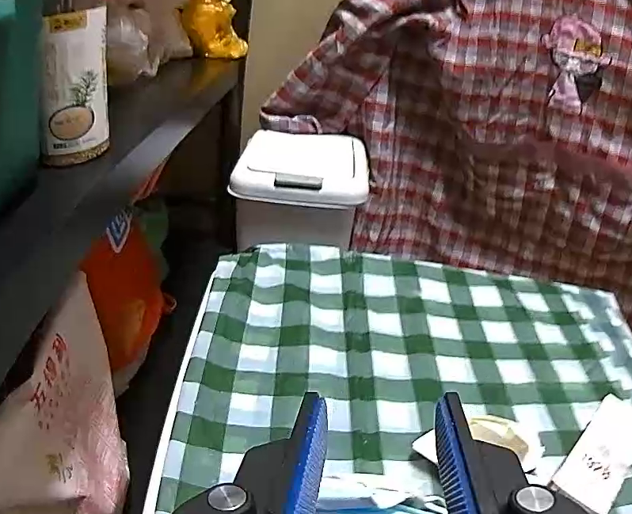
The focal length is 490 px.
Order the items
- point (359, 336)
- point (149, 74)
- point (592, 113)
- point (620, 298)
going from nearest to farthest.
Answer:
point (359, 336)
point (149, 74)
point (592, 113)
point (620, 298)

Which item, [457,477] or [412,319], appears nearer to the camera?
[457,477]

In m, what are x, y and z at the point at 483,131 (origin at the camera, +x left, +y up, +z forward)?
(-0.272, 0.211, 0.757)

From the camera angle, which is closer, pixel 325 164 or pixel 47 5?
pixel 47 5

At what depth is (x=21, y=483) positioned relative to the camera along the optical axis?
28.2 cm

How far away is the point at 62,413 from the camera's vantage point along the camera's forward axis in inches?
14.29

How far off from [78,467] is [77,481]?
0.01m

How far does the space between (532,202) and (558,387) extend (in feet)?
1.47

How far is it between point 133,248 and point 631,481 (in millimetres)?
583

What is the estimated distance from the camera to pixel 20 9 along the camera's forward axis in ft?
0.73

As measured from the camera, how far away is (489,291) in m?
0.52

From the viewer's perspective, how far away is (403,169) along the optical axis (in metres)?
0.85

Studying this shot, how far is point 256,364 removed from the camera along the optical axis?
0.40 metres

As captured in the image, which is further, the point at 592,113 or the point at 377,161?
the point at 377,161

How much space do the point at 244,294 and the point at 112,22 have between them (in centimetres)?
31.8

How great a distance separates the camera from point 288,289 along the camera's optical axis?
1.601 feet

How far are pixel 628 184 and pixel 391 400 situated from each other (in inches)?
21.48

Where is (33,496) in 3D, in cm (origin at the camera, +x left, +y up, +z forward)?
(22.2, -17.4, 29.2)

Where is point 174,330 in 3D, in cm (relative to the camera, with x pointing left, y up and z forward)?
(22.8, -11.4, 75.1)

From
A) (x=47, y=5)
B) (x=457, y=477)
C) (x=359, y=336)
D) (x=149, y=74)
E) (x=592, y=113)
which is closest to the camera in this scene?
(x=457, y=477)

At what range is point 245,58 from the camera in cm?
76.8

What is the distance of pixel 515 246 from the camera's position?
0.84 m

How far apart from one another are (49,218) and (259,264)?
271 millimetres
